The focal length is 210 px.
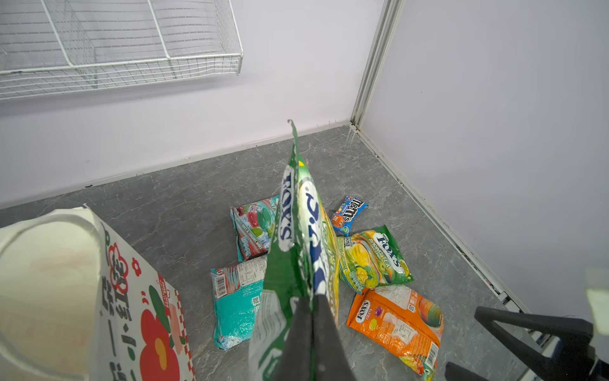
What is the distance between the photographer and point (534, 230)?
453 millimetres

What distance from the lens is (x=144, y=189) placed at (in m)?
0.524

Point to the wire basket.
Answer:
[132,63]

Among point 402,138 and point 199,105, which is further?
point 402,138

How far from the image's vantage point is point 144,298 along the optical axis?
25.3 centimetres

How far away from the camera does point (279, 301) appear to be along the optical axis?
9.4cm

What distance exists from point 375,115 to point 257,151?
42.8cm

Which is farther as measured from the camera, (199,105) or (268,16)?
(199,105)

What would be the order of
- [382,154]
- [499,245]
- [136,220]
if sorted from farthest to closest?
1. [382,154]
2. [499,245]
3. [136,220]

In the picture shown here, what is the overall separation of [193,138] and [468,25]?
0.702 m

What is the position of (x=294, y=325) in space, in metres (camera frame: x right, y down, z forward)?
(-0.005, 0.045, 0.074)

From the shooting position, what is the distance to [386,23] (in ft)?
1.961

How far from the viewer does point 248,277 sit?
39.9cm

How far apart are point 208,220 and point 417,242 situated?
19.80 inches

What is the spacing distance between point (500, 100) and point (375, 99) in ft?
1.170

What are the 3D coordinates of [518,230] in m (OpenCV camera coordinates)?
(0.471, 0.089, 0.478)

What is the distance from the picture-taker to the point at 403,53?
60.1 centimetres

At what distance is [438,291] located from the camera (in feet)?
1.502
